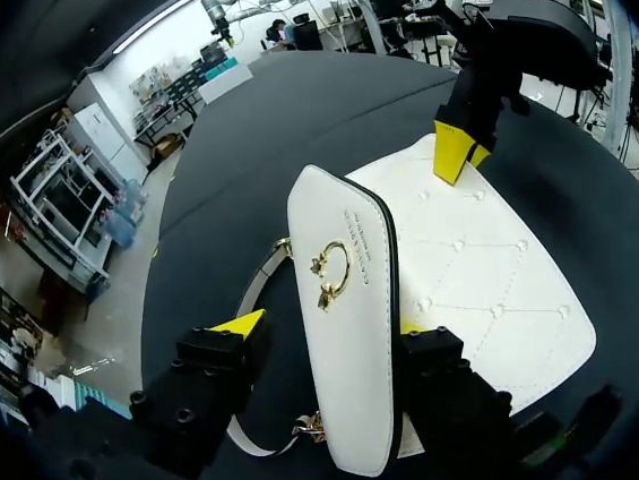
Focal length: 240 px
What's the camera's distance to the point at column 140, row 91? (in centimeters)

316.5

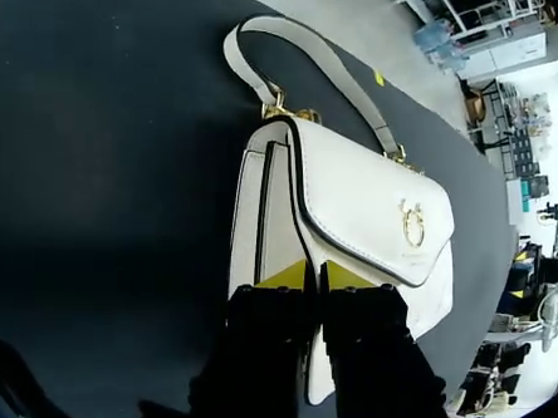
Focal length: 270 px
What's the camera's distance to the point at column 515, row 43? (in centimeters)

228.2

